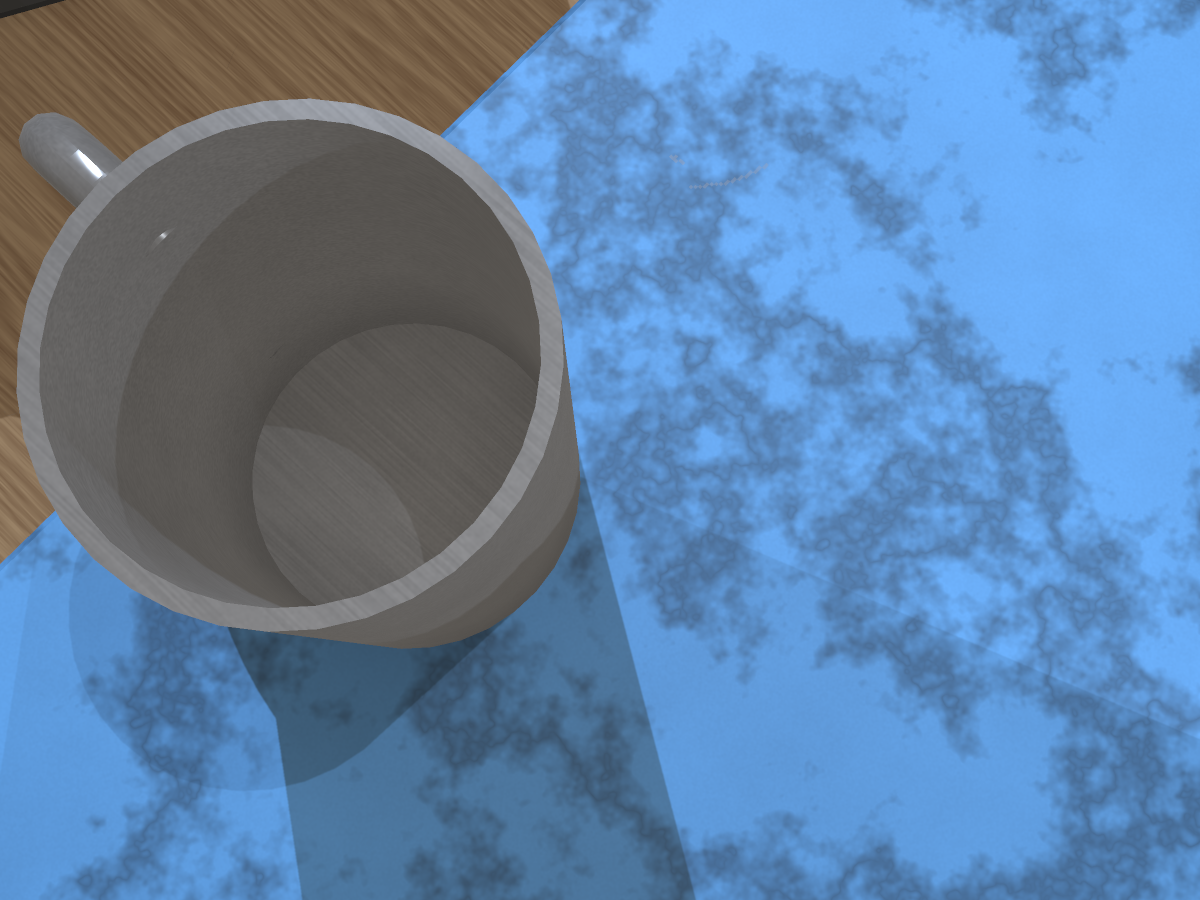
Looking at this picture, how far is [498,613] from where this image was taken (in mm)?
256

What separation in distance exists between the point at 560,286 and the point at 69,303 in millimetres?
126

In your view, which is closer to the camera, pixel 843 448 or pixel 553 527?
pixel 553 527

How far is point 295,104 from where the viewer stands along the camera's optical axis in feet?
0.58

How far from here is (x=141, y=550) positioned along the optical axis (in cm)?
17.9

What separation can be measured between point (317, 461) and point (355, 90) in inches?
43.30

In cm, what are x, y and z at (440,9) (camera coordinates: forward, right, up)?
(131.2, -16.2, 44.6)

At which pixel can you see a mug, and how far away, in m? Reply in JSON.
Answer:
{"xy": [300, 375], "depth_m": 0.279}

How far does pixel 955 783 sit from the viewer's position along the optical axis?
26.7cm

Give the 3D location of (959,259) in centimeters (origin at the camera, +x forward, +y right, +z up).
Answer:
(28.7, 8.0, 4.2)

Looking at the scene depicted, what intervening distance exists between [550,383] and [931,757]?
14.3cm

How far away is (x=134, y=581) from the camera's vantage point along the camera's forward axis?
0.17 meters

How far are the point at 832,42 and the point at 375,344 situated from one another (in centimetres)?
12.5

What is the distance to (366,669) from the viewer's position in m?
0.27

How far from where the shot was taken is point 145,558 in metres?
0.17

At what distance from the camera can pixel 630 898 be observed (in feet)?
0.87

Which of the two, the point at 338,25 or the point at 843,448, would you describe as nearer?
the point at 843,448

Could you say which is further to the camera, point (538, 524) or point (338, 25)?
point (338, 25)
